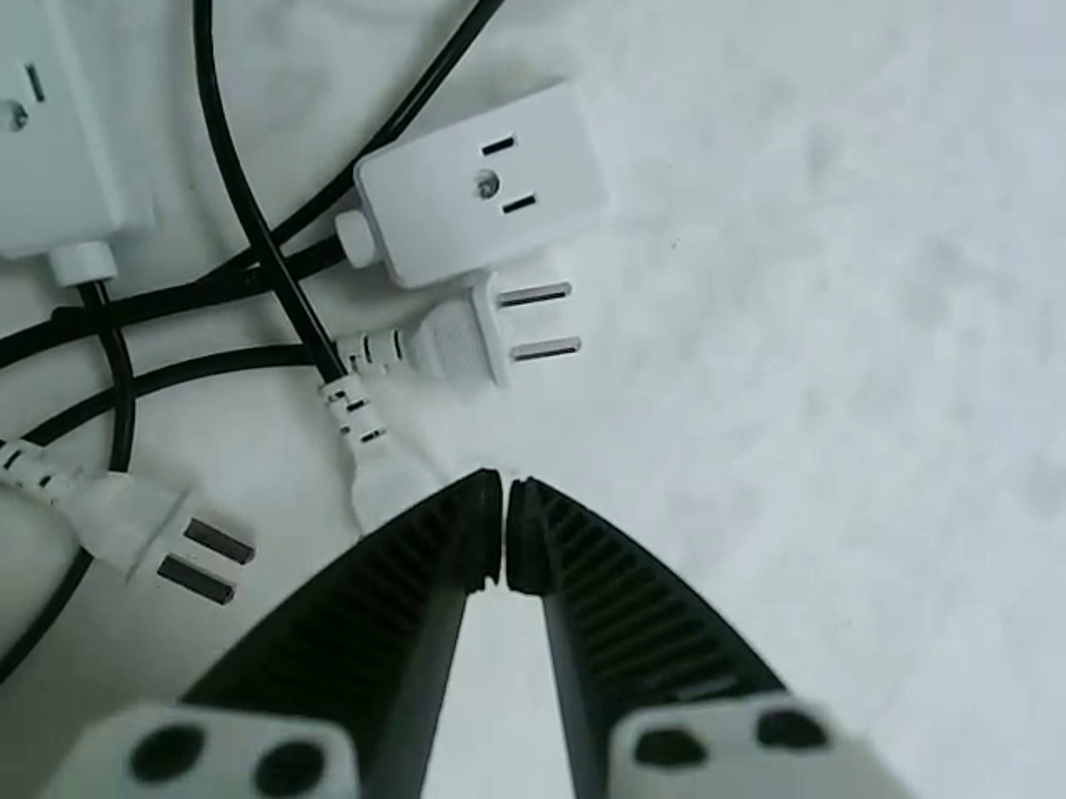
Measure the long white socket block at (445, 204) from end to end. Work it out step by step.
Physical size ≈ 5.4 cm
Endpoints: (343, 242), (595, 151)
Size in pixels = √((595 - 343)² + (242 - 151)²) = 268 px
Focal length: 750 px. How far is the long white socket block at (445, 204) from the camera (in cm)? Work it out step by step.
Distance from the camera = focal length × physical size / size in pixels = 750 × 5.4 / 268 = 15.1 cm
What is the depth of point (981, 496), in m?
0.19
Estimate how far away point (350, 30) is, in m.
0.16
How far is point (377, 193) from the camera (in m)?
0.15
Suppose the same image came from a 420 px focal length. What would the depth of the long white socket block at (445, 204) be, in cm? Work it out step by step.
Distance from the camera = focal length × physical size / size in pixels = 420 × 5.4 / 268 = 8.5 cm
